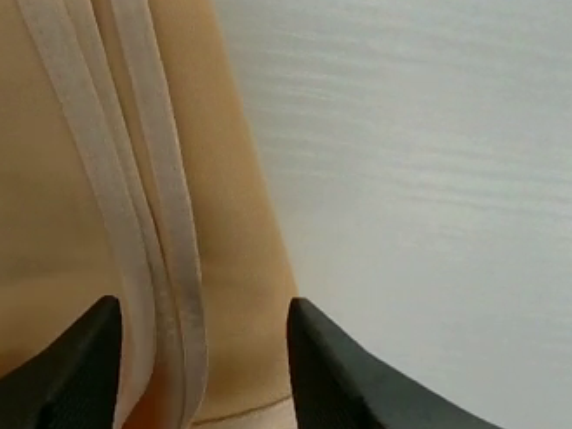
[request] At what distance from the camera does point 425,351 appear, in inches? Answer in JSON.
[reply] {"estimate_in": 7.9}
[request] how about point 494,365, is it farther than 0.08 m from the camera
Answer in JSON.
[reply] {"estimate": true}
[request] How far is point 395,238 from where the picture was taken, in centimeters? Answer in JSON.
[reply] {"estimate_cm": 18.1}
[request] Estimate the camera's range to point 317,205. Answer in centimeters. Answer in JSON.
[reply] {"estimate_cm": 17.3}
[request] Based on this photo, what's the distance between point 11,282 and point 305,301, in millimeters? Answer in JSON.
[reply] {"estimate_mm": 68}
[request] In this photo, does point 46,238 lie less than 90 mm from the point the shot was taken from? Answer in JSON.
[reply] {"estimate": false}
